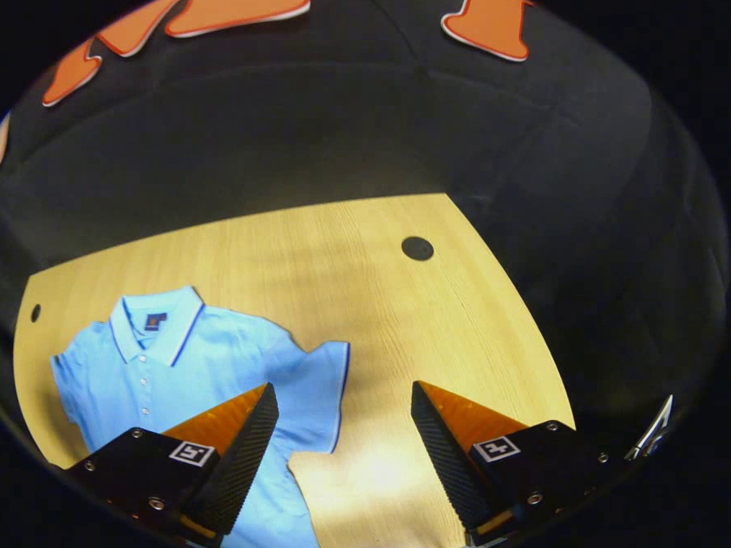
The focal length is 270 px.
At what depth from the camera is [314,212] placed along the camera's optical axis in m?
0.444

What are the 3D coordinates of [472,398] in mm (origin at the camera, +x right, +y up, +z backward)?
(129, -162, -255)

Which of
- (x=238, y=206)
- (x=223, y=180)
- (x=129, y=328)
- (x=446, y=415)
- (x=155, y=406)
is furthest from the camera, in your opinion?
(x=238, y=206)

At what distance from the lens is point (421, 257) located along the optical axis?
0.393m

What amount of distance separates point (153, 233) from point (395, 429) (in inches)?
20.49

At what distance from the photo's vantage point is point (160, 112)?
0.180 m

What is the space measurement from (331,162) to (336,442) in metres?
0.421

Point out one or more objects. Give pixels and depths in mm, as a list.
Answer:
- light-blue collared polo (181, 366): 235 mm

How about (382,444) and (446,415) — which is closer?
(446,415)

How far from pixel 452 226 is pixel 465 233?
28 millimetres

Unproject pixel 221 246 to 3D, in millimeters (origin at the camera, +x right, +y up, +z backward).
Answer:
(-230, 52, -374)

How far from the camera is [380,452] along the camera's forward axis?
8.21 inches

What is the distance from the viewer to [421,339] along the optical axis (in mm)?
304

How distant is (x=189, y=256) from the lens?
13.94 inches

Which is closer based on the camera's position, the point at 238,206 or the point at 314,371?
the point at 314,371

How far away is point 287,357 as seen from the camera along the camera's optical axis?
27.1 cm

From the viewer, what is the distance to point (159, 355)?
0.766ft

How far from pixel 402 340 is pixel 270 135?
0.344m
